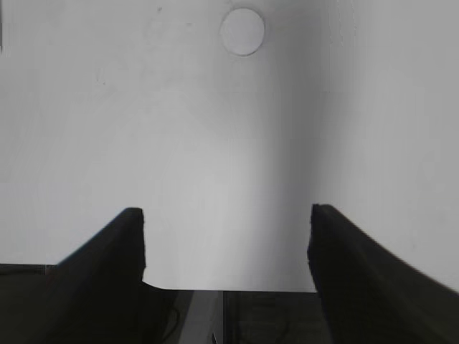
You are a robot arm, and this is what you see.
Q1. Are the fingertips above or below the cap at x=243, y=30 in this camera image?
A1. below

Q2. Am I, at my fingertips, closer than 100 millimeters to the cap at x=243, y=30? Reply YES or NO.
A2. NO

